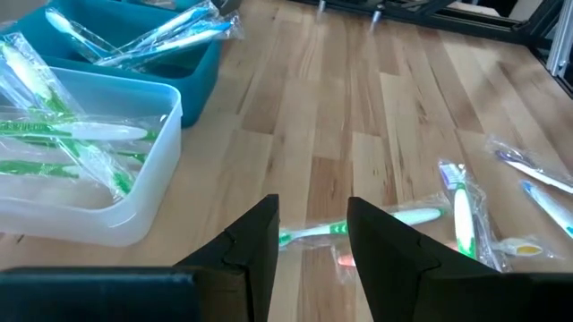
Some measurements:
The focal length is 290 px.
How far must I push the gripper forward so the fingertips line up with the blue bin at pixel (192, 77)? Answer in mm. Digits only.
181
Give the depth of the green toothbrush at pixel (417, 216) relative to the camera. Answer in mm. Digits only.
271
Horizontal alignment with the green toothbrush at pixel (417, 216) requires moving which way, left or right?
right
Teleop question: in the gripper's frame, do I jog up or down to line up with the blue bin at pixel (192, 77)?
up
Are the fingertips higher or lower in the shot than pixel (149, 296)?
higher
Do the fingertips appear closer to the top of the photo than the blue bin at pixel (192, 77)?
no
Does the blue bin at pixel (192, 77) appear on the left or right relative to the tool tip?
left
